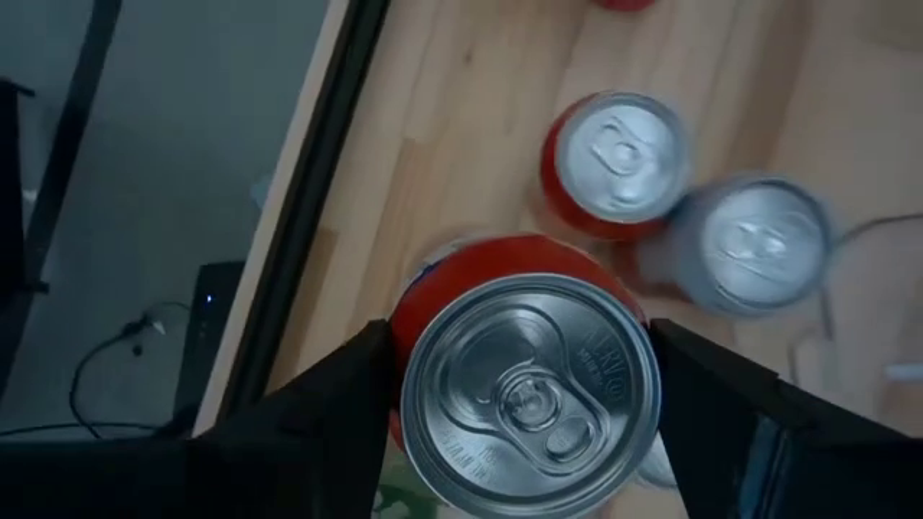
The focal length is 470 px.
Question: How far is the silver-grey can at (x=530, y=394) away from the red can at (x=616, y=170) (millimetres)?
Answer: 125 millimetres

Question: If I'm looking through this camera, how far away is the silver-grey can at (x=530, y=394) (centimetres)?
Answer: 9.4 centimetres

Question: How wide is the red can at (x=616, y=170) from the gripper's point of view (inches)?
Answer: 2.3 inches

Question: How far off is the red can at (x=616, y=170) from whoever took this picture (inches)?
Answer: 7.5 inches

